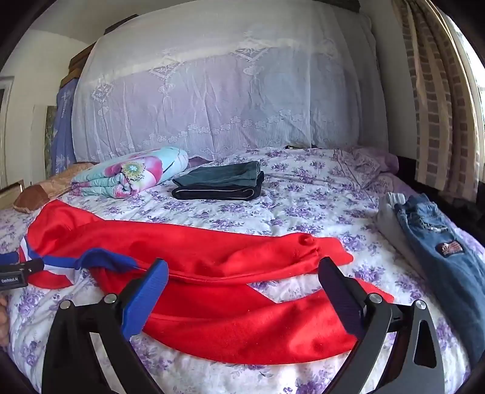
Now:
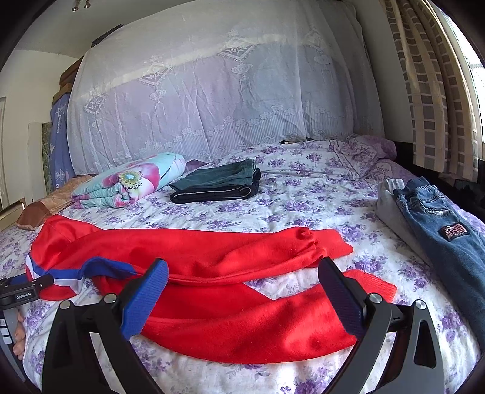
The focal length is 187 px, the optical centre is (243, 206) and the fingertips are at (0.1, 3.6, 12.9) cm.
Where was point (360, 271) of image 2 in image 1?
[359, 279]
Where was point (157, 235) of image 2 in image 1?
[158, 230]
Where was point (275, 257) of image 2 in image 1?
[279, 261]
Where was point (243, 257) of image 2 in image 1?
[247, 259]
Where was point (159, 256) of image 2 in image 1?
[161, 252]
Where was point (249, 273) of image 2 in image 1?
[253, 275]
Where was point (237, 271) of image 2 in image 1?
[241, 272]
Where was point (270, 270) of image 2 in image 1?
[274, 273]
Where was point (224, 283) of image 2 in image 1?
[228, 283]
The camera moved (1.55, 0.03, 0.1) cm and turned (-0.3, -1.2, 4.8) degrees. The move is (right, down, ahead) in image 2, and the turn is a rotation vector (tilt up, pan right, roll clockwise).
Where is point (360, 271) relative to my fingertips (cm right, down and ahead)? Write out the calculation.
Match in image 1: (359, 279)
Lens distortion: too large to triangulate
Depth ~ 17.5 cm
Right of the camera ~ 13.4 cm
Down from the camera ~ 7.5 cm
Offset = (right, down, depth) - fingertips = (13.4, 7.5, 17.5) - (0.1, 3.6, 12.9) = (13.3, 3.9, 4.6) cm
Between the fingers? no
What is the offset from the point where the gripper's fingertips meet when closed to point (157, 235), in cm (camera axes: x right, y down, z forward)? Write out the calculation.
Match in image 1: (158, 230)
Lens distortion: small
With the camera's turn undone = (158, 230) rotated by (0.3, 1.2, -4.8) degrees = (165, 236)
Shift in x = 165 - 157 = 8 px, too small to triangulate
Depth ~ 27.6 cm
Right of the camera ~ -13.9 cm
Down from the camera ~ 4.7 cm
Offset = (right, down, depth) - fingertips = (-13.9, 4.7, 27.6) - (0.1, 3.6, 12.9) = (-14.0, 1.1, 14.7) cm
Between the fingers? no
